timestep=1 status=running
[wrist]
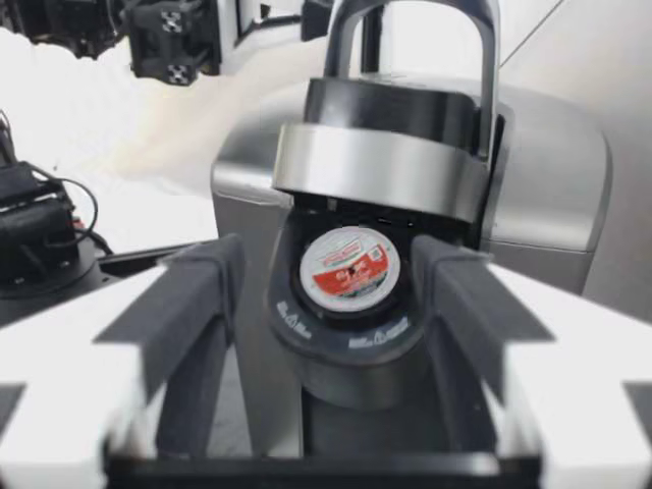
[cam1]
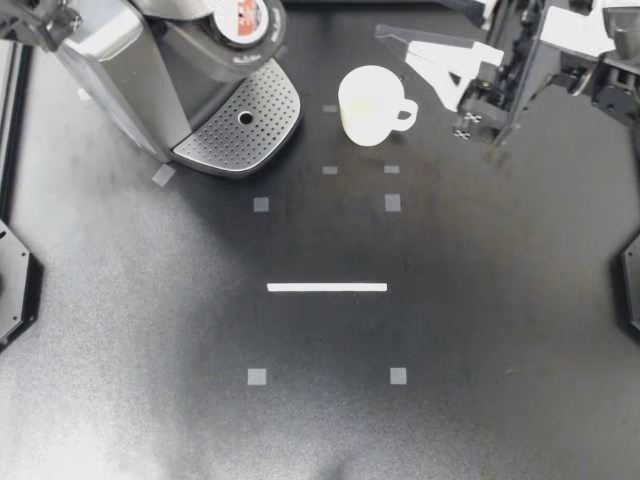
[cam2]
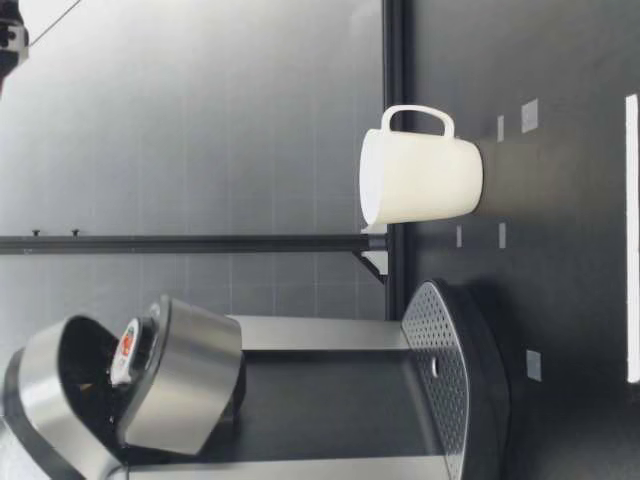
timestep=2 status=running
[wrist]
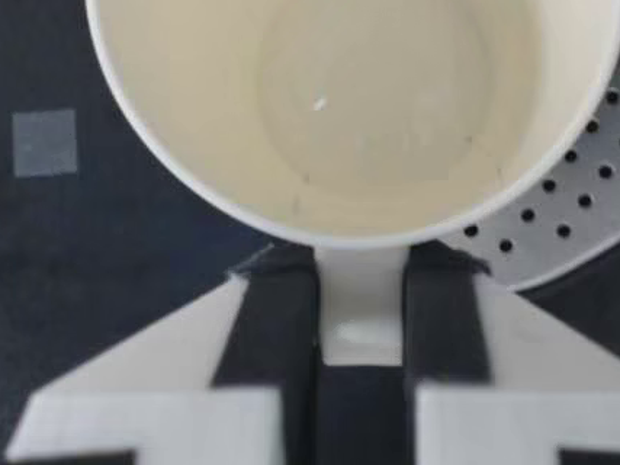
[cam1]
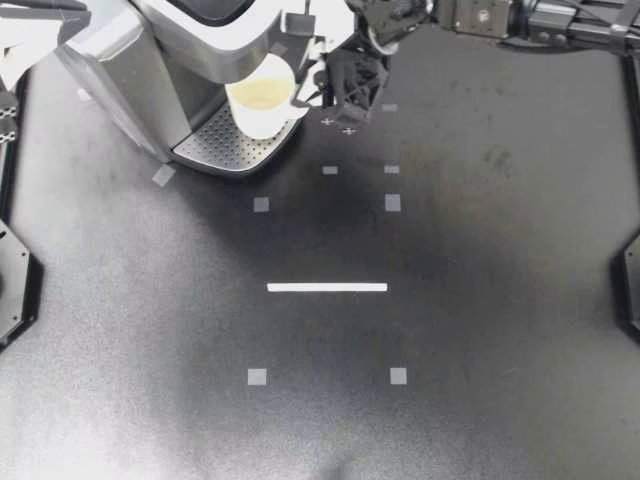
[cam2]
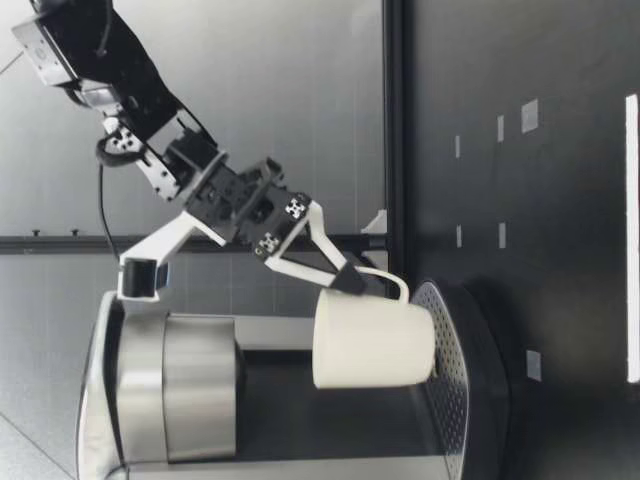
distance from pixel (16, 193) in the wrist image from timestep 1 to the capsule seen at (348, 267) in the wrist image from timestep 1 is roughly 0.413 meters
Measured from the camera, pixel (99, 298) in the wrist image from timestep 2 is 0.266 meters away.
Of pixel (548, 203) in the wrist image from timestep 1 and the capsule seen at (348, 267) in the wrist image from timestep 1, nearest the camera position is the capsule seen at (348, 267) in the wrist image from timestep 1.
